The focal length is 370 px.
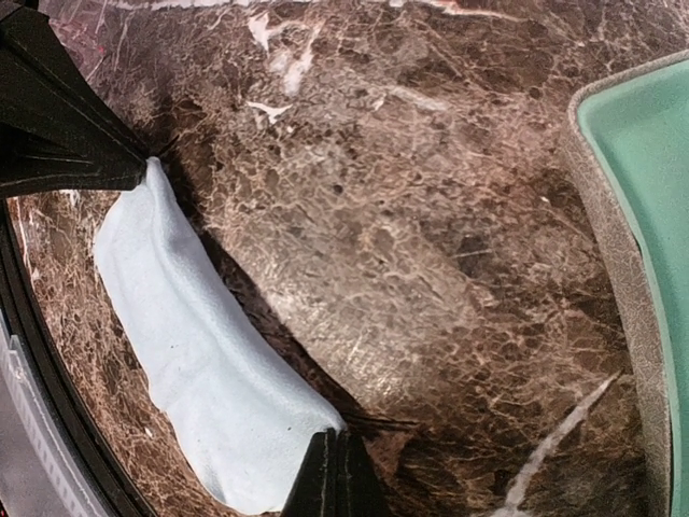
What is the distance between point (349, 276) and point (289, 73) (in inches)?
2.66

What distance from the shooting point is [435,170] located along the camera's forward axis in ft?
0.292

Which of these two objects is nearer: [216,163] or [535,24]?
[535,24]

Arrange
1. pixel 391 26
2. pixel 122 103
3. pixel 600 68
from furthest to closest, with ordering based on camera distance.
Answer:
pixel 122 103 > pixel 391 26 > pixel 600 68

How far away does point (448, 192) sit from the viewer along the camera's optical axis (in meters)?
0.088

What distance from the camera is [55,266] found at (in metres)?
0.174

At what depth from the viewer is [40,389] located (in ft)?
0.624

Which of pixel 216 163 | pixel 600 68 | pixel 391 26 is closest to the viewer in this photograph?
pixel 600 68

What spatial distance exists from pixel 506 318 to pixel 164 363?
4.66 inches

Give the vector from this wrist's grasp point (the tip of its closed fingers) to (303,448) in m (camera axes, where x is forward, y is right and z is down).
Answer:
(0.005, -0.010, 0.004)

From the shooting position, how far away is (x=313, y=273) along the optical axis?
10.3 centimetres

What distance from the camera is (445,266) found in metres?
0.088

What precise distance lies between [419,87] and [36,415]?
30.7 cm

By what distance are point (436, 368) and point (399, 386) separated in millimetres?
11

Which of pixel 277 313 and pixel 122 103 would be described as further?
pixel 122 103

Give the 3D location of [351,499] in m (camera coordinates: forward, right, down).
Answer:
(0.062, 0.003, 0.047)

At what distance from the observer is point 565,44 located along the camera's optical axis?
0.073 m

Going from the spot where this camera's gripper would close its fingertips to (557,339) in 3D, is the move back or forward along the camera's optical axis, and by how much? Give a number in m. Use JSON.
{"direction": "back", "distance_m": 0.018}

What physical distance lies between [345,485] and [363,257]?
5.6 centimetres

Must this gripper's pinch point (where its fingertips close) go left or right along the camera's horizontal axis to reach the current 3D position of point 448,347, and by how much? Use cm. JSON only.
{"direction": "right", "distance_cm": 2.8}

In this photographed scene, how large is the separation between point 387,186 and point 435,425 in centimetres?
6.4

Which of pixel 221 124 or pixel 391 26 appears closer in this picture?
pixel 391 26

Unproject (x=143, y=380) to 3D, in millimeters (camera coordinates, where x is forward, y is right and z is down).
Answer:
(136, -80, 51)

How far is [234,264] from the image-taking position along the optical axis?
0.376 ft

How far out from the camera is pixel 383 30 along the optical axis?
9.5cm

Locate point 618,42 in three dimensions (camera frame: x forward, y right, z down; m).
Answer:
(0.067, 0.076, -0.058)

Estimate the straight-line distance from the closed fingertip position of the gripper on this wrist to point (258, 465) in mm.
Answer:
33
